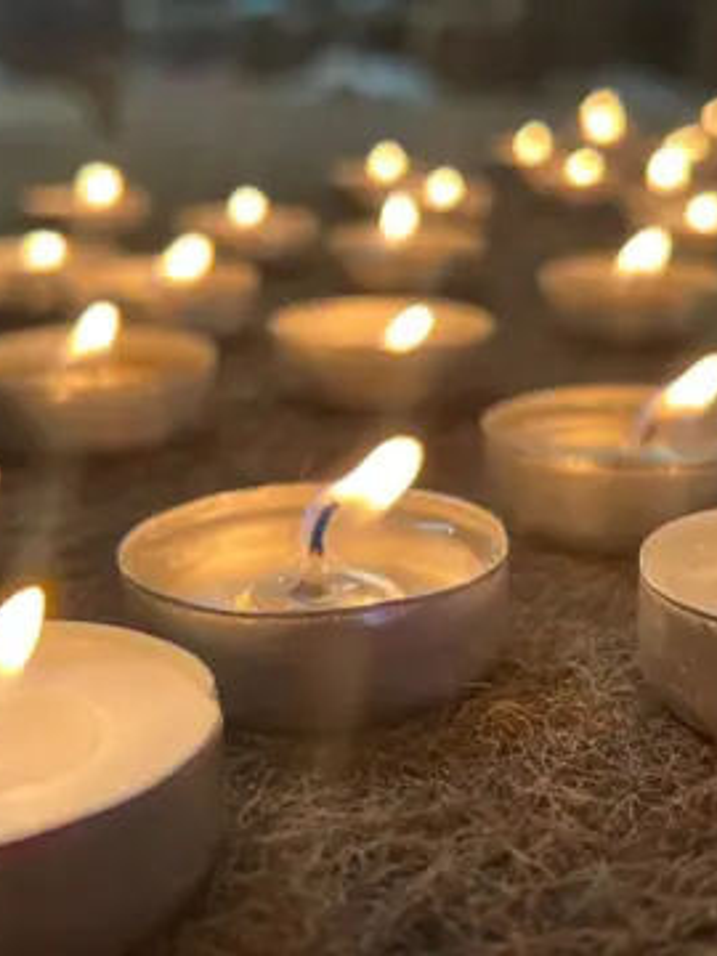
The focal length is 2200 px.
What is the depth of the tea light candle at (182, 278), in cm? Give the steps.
Edge pixels: (90, 267), (257, 302)
Real size ≈ 3.1 cm
Size in pixels = sqrt((257 - 90)^2 + (302 - 267)^2) = 171 px
Depth = focal length * real size / size in pixels = 2200 * 3.1 / 171 = 39.9 cm
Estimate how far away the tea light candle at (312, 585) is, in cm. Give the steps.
Edge pixels: (143, 627), (499, 519)
Real size ≈ 4.3 cm
Size in pixels = sqrt((499 - 143)^2 + (627 - 519)^2) = 372 px
Depth = focal length * real size / size in pixels = 2200 * 4.3 / 372 = 25.4 cm
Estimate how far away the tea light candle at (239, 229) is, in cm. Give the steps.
Edge pixels: (185, 207), (305, 254)
Real size ≈ 2.8 cm
Size in pixels = sqrt((305 - 185)^2 + (254 - 207)^2) = 129 px
Depth = focal length * real size / size in pixels = 2200 * 2.8 / 129 = 47.8 cm
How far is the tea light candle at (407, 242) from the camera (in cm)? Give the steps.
Edge pixels: (328, 244), (487, 244)
Real size ≈ 3.1 cm
Size in pixels = 487 - 328 = 159 px
Depth = focal length * real size / size in pixels = 2200 * 3.1 / 159 = 42.9 cm
